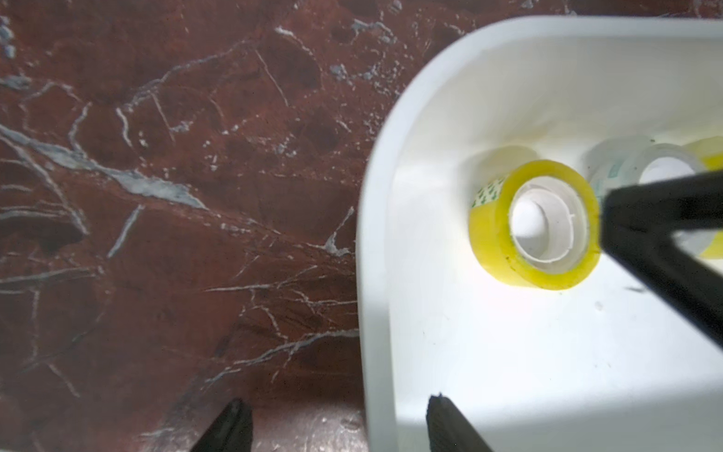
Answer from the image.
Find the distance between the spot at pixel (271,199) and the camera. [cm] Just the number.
12.6
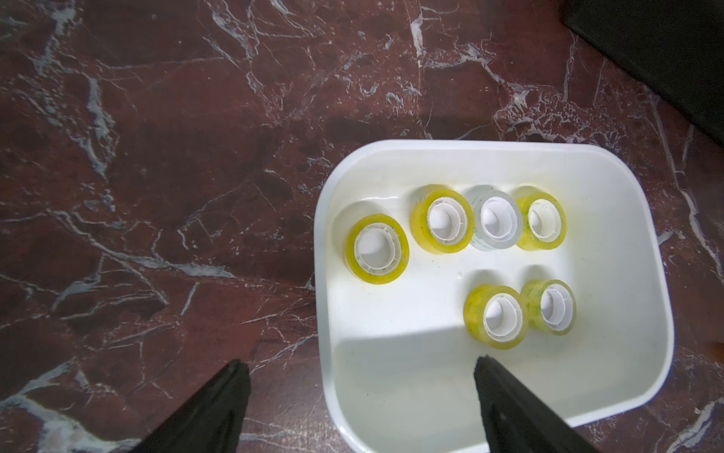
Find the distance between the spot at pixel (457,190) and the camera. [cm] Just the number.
22.4
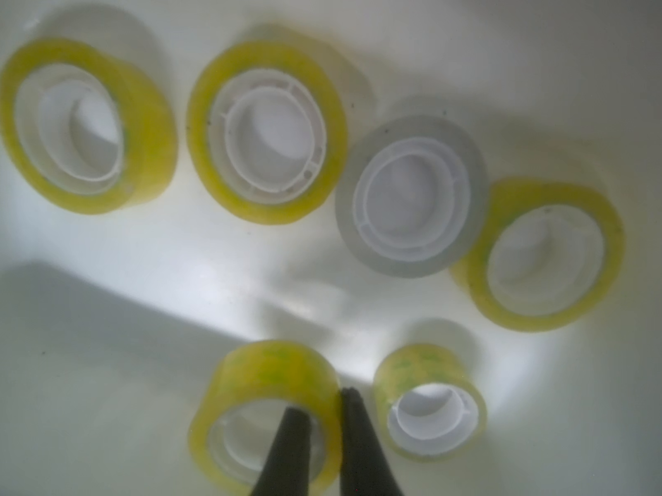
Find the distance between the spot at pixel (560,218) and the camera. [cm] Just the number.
9.1
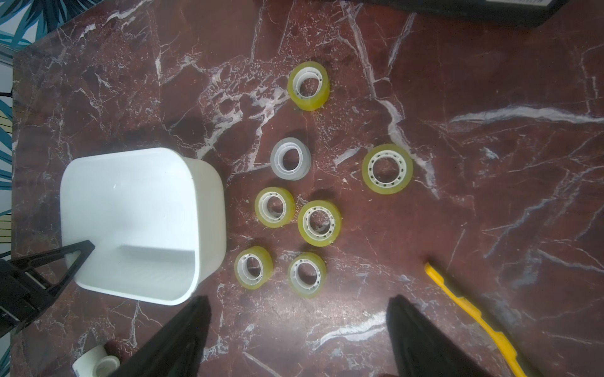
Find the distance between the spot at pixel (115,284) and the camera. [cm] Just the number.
27.8
